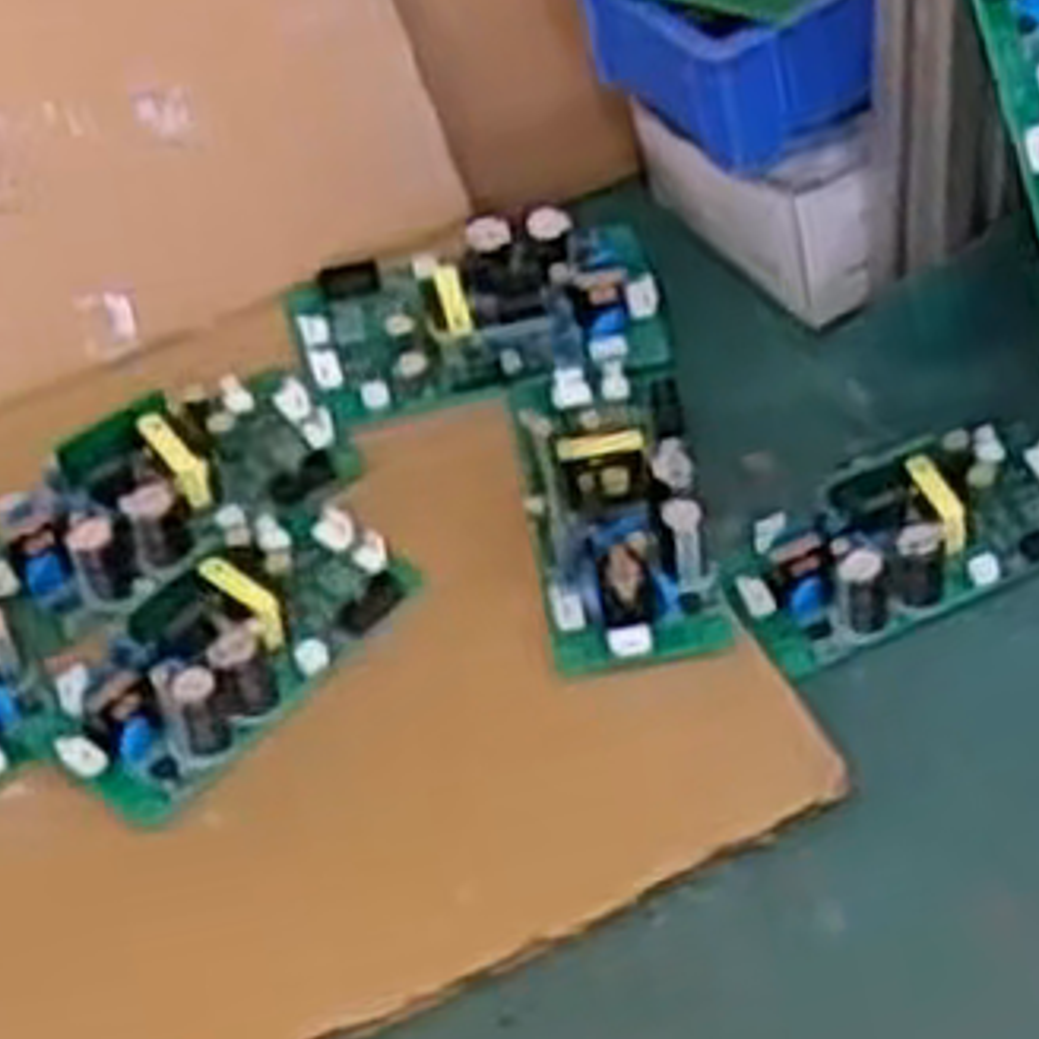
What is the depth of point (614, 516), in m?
0.74
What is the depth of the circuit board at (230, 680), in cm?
71.3
